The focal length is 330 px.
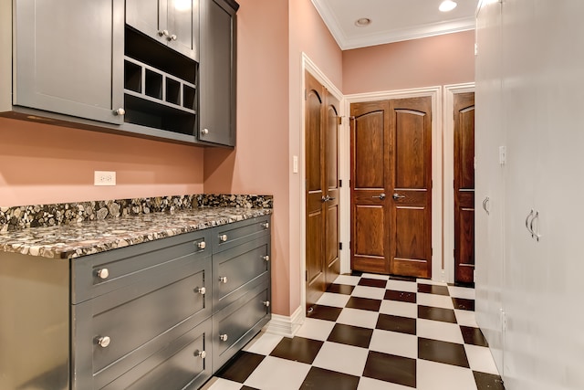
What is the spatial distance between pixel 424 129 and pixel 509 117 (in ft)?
6.91

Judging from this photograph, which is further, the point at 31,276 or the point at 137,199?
the point at 137,199

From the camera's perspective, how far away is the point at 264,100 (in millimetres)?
2449

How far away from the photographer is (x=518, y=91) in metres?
1.46

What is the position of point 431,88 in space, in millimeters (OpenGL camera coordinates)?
(1525, 1170, -3605)

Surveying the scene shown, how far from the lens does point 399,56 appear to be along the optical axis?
3.75 metres

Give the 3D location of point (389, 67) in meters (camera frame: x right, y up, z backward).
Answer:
(1.12, 1.47, -3.79)

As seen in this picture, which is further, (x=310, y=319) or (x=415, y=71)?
(x=415, y=71)

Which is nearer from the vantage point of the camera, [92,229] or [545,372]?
[545,372]

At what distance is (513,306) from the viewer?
155 cm

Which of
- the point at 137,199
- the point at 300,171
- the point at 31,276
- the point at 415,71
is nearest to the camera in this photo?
the point at 31,276

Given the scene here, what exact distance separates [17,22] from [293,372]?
2.07 metres

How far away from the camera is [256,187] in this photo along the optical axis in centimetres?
249

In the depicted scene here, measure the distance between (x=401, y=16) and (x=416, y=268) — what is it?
270 cm

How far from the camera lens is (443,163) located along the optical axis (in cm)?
357

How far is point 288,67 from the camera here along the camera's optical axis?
2371 millimetres

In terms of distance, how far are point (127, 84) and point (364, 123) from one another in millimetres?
2693

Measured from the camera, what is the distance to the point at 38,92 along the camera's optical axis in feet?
4.22

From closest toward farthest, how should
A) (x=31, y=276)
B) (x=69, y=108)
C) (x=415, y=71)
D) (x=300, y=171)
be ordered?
(x=31, y=276) < (x=69, y=108) < (x=300, y=171) < (x=415, y=71)

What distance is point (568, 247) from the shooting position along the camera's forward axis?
978 millimetres

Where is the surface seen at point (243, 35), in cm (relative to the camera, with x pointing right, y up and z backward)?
(-37, 122, -251)

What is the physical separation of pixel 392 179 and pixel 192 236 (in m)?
2.75

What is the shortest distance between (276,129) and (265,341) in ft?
4.94
